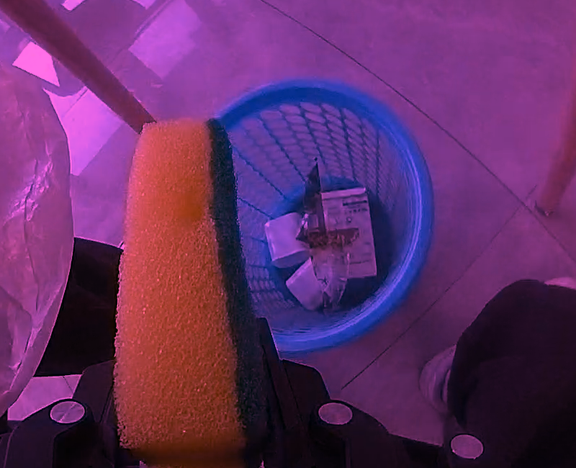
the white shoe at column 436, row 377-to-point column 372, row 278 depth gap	11.8 centimeters
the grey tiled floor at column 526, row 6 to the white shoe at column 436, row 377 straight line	63.2 centimeters
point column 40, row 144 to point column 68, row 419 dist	14.0 centimeters
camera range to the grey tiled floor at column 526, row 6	63.2 centimeters
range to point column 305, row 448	7.5 centimeters
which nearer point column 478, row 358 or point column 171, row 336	point column 171, row 336
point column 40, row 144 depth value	16.7 centimeters
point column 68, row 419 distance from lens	6.9 centimeters
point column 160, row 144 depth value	11.1 centimeters
